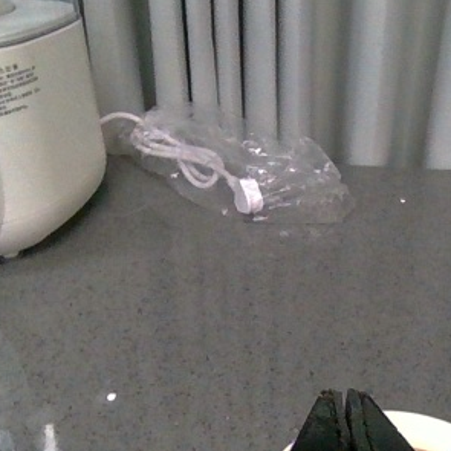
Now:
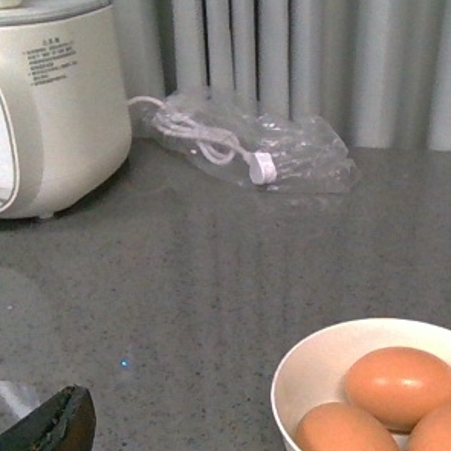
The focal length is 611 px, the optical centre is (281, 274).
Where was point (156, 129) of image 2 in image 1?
[134, 147]
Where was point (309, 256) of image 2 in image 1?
[299, 303]
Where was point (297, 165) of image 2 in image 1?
[285, 194]
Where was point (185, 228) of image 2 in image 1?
[164, 268]
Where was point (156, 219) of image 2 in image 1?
[132, 257]
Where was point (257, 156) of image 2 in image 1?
[242, 184]
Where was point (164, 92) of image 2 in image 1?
[142, 107]
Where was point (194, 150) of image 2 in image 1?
[175, 173]
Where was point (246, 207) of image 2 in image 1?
[231, 240]
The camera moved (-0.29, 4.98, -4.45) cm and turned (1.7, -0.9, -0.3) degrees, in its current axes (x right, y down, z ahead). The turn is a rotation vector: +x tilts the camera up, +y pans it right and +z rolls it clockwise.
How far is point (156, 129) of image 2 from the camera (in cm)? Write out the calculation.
In image 1: (134, 147)
Lens distortion: small
With the camera's turn undone = (134, 147) rotated by (-1.7, 0.9, 0.3) degrees = (146, 165)
Parallax in y = 165 - 129 = 36 px
Pixels from centre = 165 - 274 = -109 px
Depth = (focal length × move down - pixels from centre × move ahead) / parallax = (611 × 4.98 - (-109) × (-4.45)) / 36 = (3042.78 - 485.05) / 36 = 2557.73 / 36 = 71.0 cm
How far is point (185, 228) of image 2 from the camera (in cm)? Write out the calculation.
In image 1: (164, 268)
Lens distortion: small
With the camera's turn undone = (164, 268) rotated by (-1.7, 0.9, 0.3) degrees = (174, 286)
Parallax in y = 286 - 228 = 58 px
Pixels from centre = 286 - 274 = 12 px
Depth = (focal length × move down - pixels from centre × move ahead) / parallax = (611 × 4.98 - 12 × (-4.45)) / 58 = (3042.78 - (-53.4)) / 58 = 3096.18 / 58 = 53.4 cm
